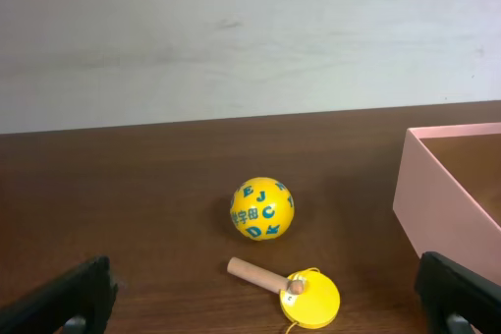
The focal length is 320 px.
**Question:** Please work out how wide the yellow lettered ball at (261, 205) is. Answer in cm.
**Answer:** 6.5 centimeters

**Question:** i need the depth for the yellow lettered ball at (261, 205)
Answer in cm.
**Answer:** 32.0 centimeters

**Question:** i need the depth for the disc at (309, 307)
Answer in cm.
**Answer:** 25.6 centimeters

